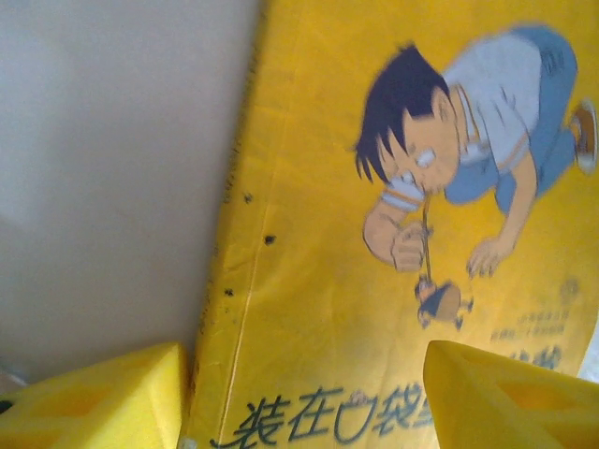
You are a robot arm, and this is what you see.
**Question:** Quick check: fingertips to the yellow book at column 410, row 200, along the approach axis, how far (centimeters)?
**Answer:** Something like 2.7 centimeters.

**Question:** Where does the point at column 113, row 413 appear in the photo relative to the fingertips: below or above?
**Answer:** The point at column 113, row 413 appears below the fingertips in the photo.

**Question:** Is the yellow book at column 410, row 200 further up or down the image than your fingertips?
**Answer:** The yellow book at column 410, row 200 is further up in the image.

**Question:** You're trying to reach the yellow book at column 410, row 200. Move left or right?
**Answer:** Right.

